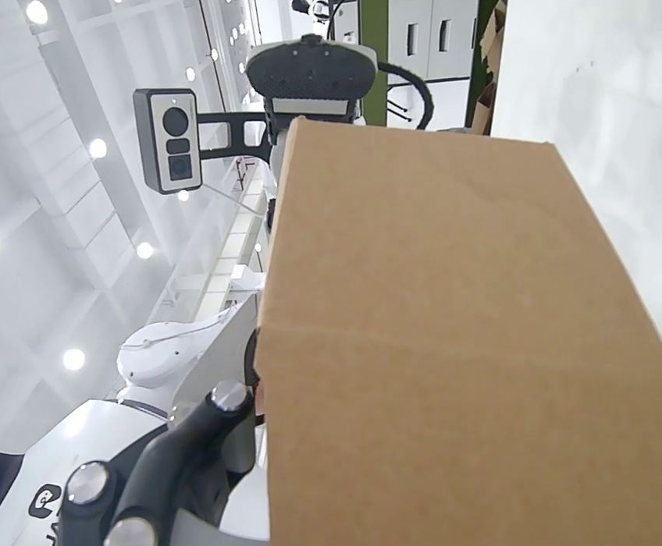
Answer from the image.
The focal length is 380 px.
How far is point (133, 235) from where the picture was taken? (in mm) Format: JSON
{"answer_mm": 4737}

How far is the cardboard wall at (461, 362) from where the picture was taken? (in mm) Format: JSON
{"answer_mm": 64}

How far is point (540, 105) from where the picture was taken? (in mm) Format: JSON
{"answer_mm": 402}

